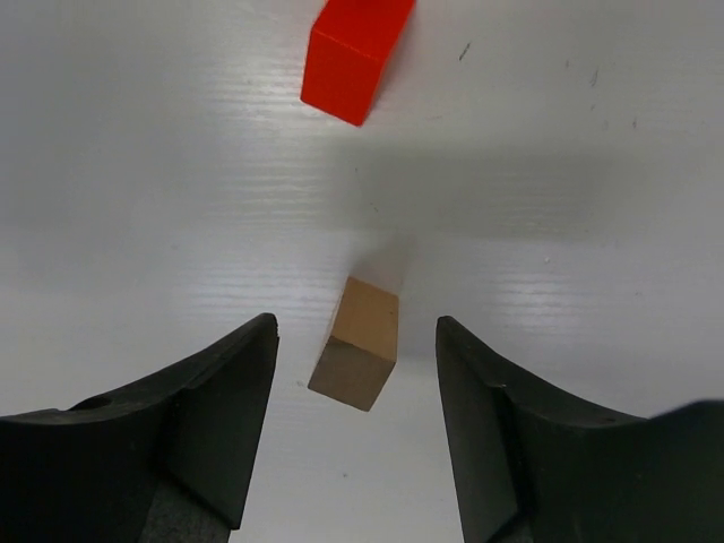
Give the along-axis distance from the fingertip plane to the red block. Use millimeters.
63 mm
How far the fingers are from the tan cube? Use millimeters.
11 mm
